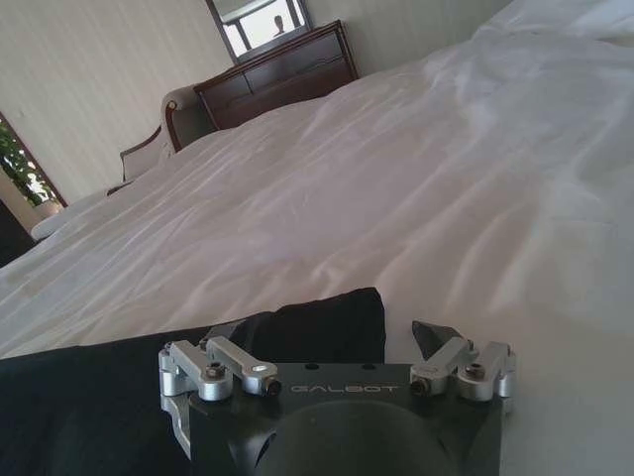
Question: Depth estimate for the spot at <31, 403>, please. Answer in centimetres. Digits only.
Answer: 27.2

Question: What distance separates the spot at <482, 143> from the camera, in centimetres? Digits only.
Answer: 39.0

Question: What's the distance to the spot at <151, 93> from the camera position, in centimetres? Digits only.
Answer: 340.5

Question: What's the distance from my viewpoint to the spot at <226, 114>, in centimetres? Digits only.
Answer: 293.0

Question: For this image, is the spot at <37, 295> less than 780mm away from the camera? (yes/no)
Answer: yes

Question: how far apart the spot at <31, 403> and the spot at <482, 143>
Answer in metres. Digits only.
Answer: 0.444

